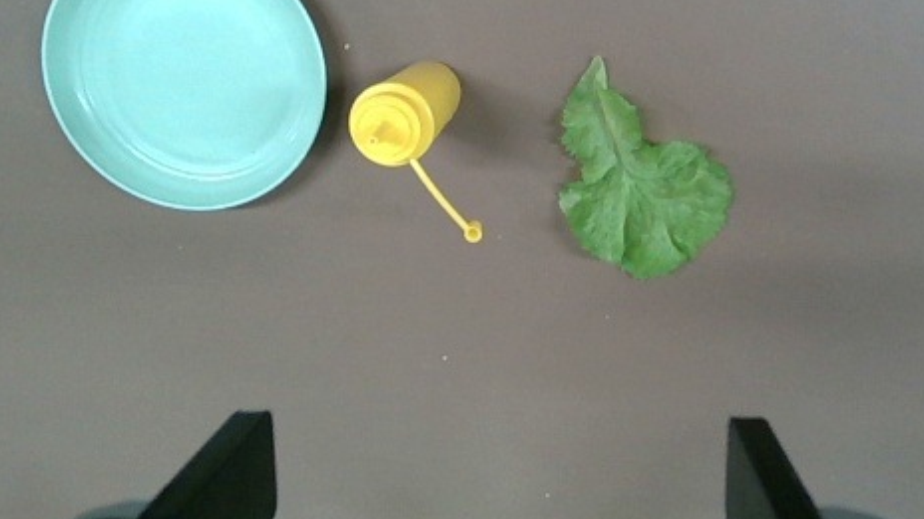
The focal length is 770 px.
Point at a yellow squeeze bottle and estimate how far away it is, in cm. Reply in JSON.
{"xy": [405, 114], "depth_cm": 41.6}
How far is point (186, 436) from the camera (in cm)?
63.3
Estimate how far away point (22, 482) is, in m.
0.642
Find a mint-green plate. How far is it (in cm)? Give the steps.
Position in the image: (182, 68)
Endpoints: (42, 69), (325, 69)
Span in pixels = 325 - 42 = 283 px
Physical span ≈ 19.9 cm
Depth = focal length * physical span / span in pixels = 770 * 19.9 / 283 = 54.1 cm
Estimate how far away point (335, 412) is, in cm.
62.8
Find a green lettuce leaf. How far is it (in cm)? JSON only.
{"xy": [642, 191], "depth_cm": 57.4}
